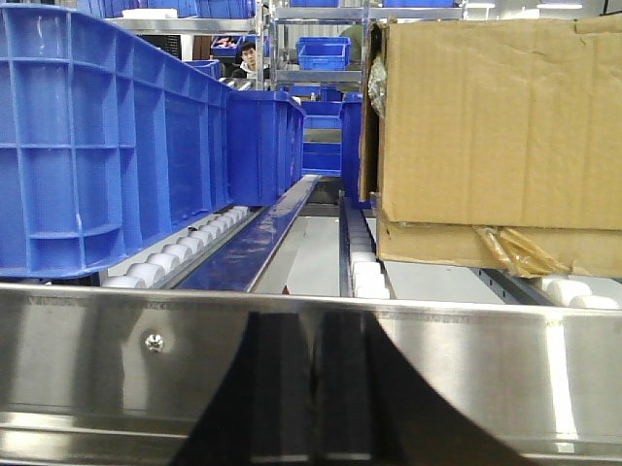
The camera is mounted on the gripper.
Q1. How far is point (493, 67) from where the picture was taken?
A1. 365 mm

Q2. Is it the case that the rail located at (311, 303) is closer to the camera than the cardboard box located at (496, 127)?
A2. yes

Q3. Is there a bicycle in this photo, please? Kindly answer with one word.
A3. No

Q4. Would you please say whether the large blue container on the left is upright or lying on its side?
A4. It is upright.

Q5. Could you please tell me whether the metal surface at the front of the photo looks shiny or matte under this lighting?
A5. It looks shiny, with light and dark reflections visible on it.

Q6. Which is the more distant of the bin located at (97, 137) and point (192, 73)?
A6. point (192, 73)

